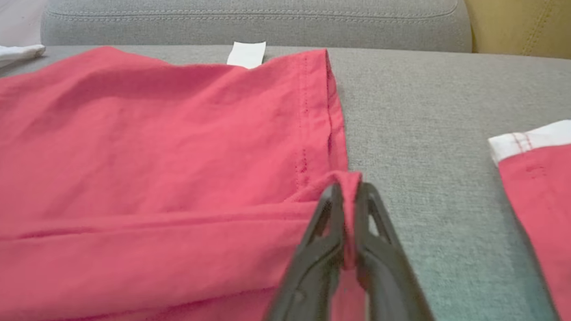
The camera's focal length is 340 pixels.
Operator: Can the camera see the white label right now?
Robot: Yes
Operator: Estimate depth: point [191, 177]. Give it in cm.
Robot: Depth: 16.4 cm.
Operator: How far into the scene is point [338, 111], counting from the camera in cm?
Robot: Maybe 19.4 cm.
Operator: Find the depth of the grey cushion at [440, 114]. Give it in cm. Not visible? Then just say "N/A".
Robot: The grey cushion at [440, 114] sits about 19.5 cm away.
